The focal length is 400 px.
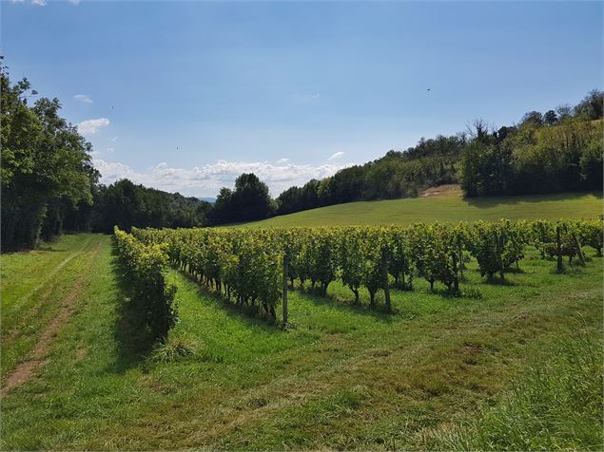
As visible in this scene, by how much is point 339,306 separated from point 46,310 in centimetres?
1001

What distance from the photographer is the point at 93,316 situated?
41.1 ft

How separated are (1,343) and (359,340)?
887cm

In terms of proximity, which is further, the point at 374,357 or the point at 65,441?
the point at 374,357

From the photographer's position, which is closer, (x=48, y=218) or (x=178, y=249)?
(x=178, y=249)

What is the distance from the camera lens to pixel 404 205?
66.3m

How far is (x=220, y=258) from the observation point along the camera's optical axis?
15039 millimetres

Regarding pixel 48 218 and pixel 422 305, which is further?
pixel 48 218

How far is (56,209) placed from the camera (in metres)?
52.8

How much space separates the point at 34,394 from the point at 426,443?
659 cm

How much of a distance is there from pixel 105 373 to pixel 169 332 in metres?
2.18

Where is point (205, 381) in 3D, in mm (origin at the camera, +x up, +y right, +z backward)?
(-2769, -1710, -7176)

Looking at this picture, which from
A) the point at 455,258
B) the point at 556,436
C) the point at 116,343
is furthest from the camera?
the point at 455,258

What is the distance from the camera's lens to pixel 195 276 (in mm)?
20031

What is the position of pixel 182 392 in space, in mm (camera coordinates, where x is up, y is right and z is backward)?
(-2752, -1976, -6645)

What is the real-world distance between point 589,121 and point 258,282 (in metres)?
80.0

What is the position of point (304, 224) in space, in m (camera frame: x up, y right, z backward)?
(0.22, 0.43, -61.19)

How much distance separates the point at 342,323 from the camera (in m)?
10.9

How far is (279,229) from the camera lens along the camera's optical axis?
1186 inches

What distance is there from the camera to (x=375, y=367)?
738cm

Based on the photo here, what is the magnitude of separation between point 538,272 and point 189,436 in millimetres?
18212

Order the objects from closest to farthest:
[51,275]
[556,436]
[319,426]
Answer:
[556,436] → [319,426] → [51,275]

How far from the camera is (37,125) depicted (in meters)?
24.8
